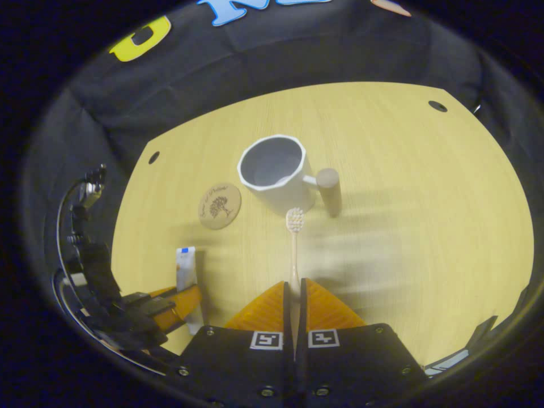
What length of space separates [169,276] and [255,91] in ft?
2.148

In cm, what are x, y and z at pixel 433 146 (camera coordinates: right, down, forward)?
(29.0, -13.3, 23.1)

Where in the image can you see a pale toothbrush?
(294, 247)

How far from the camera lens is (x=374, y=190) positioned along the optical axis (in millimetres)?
244

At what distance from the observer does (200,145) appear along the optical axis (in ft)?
1.422

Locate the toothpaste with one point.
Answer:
(186,271)

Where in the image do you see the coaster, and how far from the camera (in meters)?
[219,205], 0.316 meters

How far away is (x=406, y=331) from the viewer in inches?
5.37

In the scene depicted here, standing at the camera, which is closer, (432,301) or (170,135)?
(432,301)

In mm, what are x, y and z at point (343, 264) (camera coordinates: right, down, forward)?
(90, 85, 212)

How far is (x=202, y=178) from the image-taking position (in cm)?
36.8

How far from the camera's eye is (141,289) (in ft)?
0.951

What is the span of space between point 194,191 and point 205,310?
10.05 inches

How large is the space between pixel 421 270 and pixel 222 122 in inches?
22.05

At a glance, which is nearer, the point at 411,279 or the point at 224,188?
the point at 411,279

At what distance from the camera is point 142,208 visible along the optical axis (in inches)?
15.63

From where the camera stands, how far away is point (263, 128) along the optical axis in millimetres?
384

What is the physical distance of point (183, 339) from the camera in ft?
0.712

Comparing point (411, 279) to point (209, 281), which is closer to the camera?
point (411, 279)

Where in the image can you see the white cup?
(275, 173)

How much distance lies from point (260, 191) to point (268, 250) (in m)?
0.112
